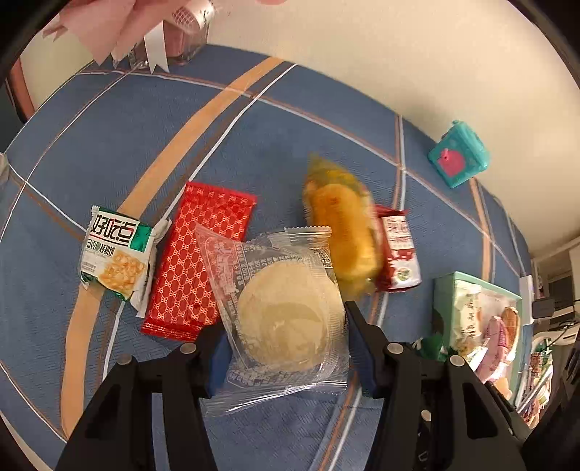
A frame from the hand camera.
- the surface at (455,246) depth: 237 millimeters
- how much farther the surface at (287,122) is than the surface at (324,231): 95 millimeters
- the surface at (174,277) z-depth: 137 millimeters
